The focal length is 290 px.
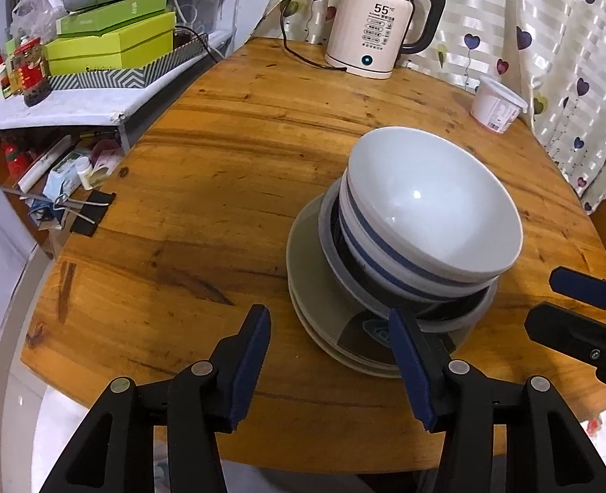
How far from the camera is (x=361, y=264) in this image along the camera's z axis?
0.14 meters

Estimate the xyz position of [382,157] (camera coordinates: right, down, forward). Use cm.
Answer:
(4.8, -5.4, 16.6)

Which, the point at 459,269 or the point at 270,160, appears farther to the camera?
the point at 270,160

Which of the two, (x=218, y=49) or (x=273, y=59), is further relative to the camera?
(x=218, y=49)

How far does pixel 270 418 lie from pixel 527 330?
0.15 meters

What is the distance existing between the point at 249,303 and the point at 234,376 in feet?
0.39

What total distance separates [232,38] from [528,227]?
0.79 m

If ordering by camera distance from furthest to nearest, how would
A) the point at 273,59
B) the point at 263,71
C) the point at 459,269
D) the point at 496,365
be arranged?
the point at 273,59, the point at 263,71, the point at 496,365, the point at 459,269

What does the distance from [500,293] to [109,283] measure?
0.34 meters

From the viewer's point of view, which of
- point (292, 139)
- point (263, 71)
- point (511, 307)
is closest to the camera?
point (511, 307)

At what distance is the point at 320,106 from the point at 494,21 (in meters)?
0.60

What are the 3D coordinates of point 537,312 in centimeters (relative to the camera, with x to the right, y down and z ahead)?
(10.2, 3.0, 9.4)

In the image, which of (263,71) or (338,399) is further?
(263,71)

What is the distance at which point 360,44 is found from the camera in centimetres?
42.6

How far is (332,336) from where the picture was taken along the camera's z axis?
0.16 meters

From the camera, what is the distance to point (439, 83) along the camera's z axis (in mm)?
568

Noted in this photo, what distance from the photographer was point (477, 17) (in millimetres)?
453

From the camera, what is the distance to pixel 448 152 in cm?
17.1

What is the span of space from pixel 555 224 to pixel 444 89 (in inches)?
16.20

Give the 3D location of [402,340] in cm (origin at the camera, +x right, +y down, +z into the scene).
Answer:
(3.5, 3.4, 9.5)

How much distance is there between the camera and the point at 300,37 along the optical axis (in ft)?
1.92

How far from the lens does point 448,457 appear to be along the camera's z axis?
4.6cm

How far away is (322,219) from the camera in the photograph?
0.17m
